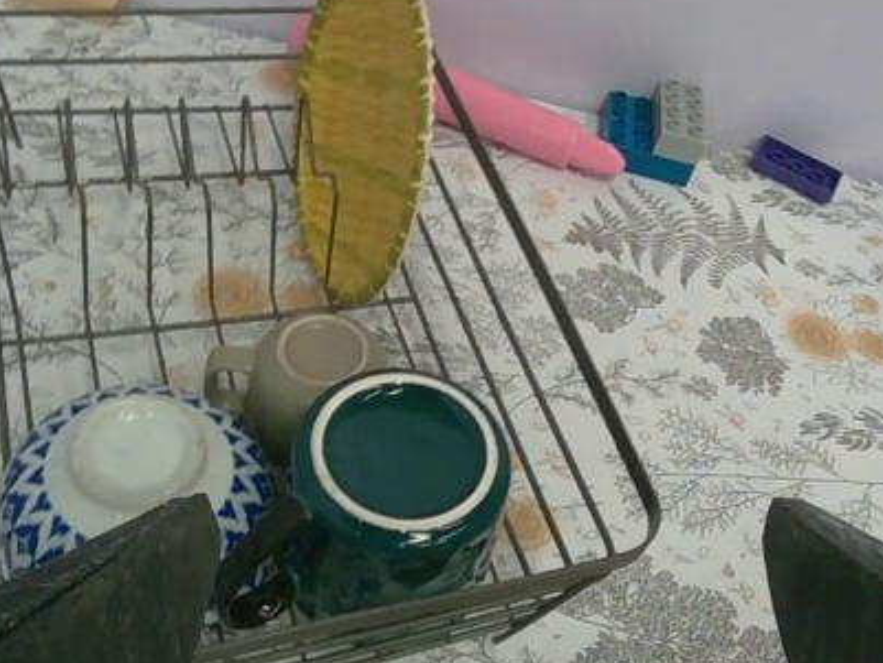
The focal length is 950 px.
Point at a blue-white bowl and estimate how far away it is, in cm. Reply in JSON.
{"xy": [137, 446], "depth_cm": 35.9}
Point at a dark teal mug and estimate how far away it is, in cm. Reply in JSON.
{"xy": [377, 531], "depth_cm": 32.6}
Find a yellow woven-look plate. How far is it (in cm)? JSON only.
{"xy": [364, 71], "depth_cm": 49.1}
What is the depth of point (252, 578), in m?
0.350
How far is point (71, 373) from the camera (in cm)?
46.3
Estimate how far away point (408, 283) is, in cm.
54.4
